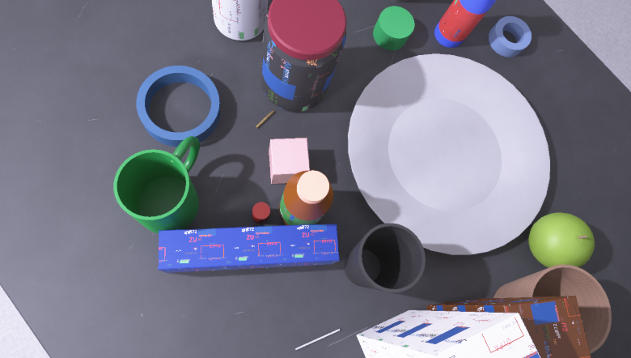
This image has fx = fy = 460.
Q: Report the depth value at the cap seen at column 260, row 212. Answer in inches.
A: About 20.0 inches
Q: Depth reading at the spot at column 446, row 66? Answer in inches.
A: About 24.0 inches
Q: How far is the spot at column 511, row 20 to the mug seen at column 159, row 187? Answer in inches.
A: About 20.4 inches
Q: Determine whether the spot at column 285, row 327 is positioned at a distance of less than 10 inches from the camera. Write 1 for yes and 0 for no.
A: 0
Q: what's the real distance the spot at column 605, row 270 to the cap seen at column 260, row 212
Answer in inches.
A: About 17.3 inches
Q: Can you see whether the spot at column 511, row 20 or the jar seen at column 301, row 47 is farther from the camera?
A: The spot at column 511, row 20
Q: Give the 3D distance separating the jar seen at column 301, row 47 and the spot at column 446, row 66. Answer in inches.
A: About 9.7 inches
